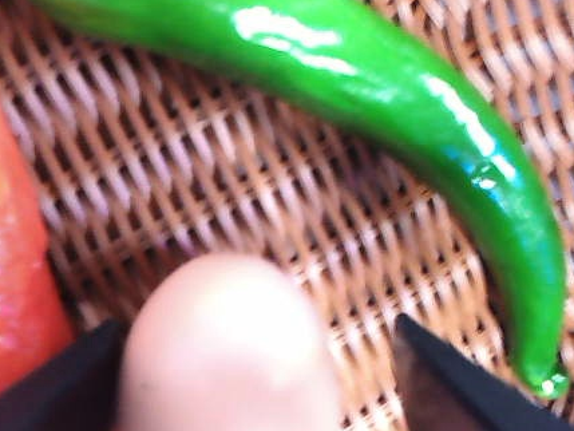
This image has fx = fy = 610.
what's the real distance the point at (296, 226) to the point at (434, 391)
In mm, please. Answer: Estimated: 57 millimeters.
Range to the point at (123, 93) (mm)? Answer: The depth is 134 millimeters.
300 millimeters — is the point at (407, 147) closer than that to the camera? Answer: yes
